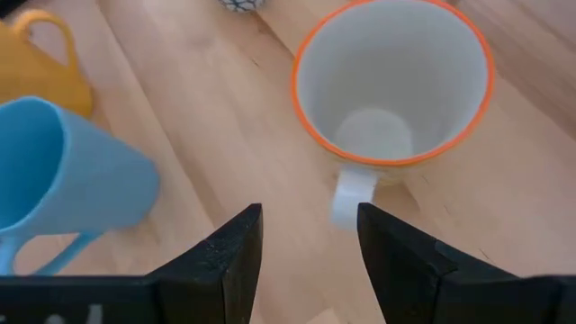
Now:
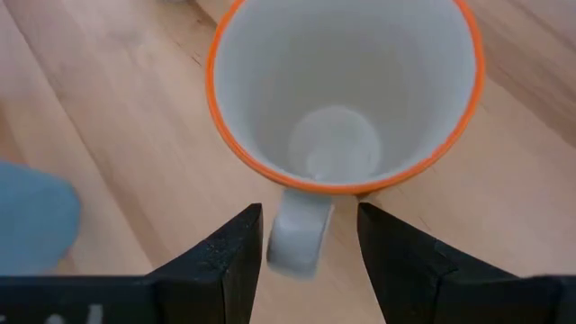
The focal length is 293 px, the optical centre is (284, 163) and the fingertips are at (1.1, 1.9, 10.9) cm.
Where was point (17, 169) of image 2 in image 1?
[107, 145]
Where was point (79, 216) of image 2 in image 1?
[158, 187]
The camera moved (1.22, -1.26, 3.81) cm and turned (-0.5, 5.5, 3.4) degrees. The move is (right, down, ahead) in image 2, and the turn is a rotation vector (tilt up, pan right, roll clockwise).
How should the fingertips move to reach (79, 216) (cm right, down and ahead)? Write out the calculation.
Match in image 1: (158, 187)
Lens distortion: small
Without the rotation = (158, 187) rotated by (0.5, -5.5, -3.4) degrees = (125, 194)
Shift in x = 125 - 79 = 46 px
Pixels from centre = 125 - 284 = -159 px
Depth = (focal length × move right - pixels from centre × move ahead) / shift = (293 × 1.22 - (-159) × 3.81) / 46 = (357.46 - (-605.79)) / 46 = 963.25 / 46 = 20.9 cm
Right of the camera ≈ -14.8 cm
Down from the camera ≈ 3.8 cm
From the fingertips = (right, down, depth) - fingertips = (-14.8, 3.8, 20.9) - (1.1, 1.9, 10.9) = (-15.9, 1.9, 10.0) cm
Between the fingers? no
